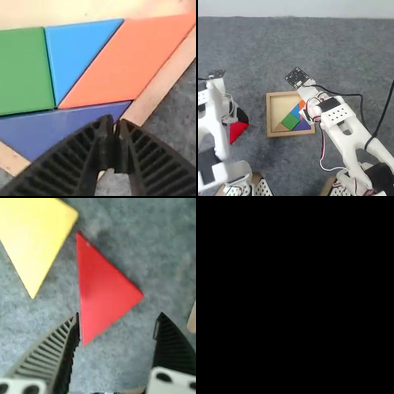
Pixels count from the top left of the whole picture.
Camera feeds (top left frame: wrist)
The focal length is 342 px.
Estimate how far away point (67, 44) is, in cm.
15.2
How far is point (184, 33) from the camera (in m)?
0.155
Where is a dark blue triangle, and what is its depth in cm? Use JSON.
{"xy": [50, 130], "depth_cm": 15.3}
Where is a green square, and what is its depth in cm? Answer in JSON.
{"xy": [4, 73], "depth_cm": 15.0}
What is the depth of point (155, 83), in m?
0.155
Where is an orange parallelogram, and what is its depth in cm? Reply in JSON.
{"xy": [129, 61], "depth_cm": 15.3}
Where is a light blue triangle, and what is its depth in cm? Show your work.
Pixel: (76, 54)
Edges: (45, 28), (90, 62)
Size in pixels = √((90 − 45)² + (62 − 28)²) = 56 px
Physical size ≈ 2.5 cm
Distance from the camera = focal length × physical size ÷ size in pixels = 342 × 2.5 ÷ 56 = 15.3 cm
